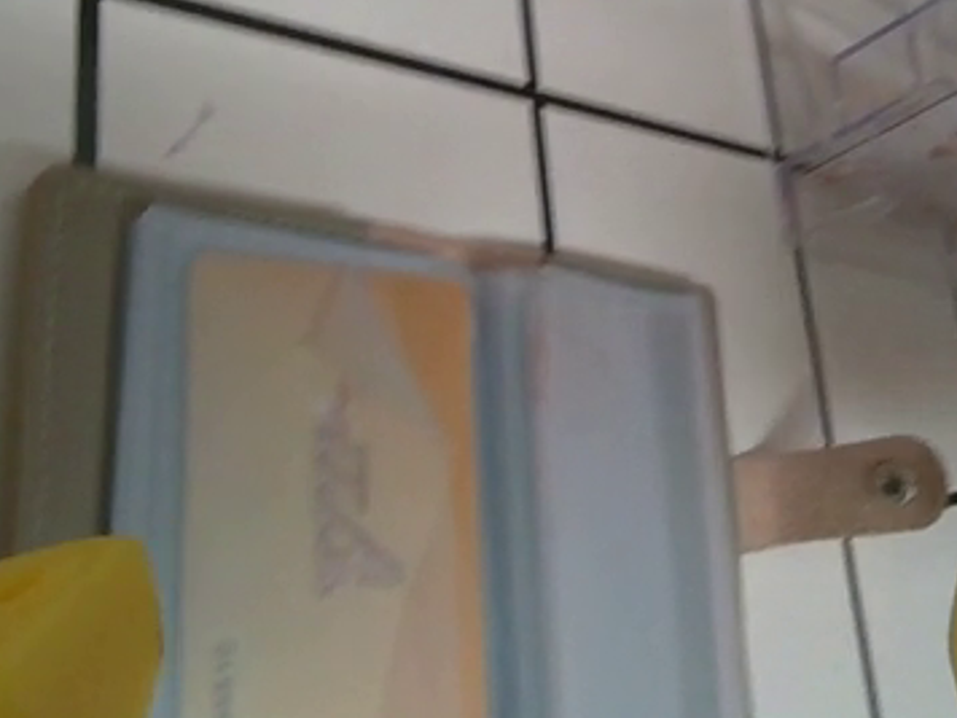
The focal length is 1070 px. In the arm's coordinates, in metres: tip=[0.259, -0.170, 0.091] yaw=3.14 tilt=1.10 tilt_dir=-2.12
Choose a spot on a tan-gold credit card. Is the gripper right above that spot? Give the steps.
Tan-gold credit card: at (326, 533)
Where the gripper would land: (130, 611)
Error right in the image: about 0.025 m
Error up in the image: about 0.012 m
Image right, in the arm's axes = (cos(yaw), sin(yaw)) = (cos(3.14), sin(3.14)) = (-1.000, 0.002)
Image up, in the arm's axes = (-sin(yaw), cos(yaw)) = (-0.002, -1.000)
Move = error right * image right + error up * image up = 0.025 * (-1.000, 0.002) + 0.012 * (-0.002, -1.000) = (-0.025, -0.012) m
Target = tip + move = (0.259, -0.170) + (-0.025, -0.012) = (0.234, -0.182) m
Length of the move = sqrt((-0.025)^2 + (-0.012)^2) = 0.028 m
Lined up (within 0.02 m)? 0.028 >= 0.02, so no
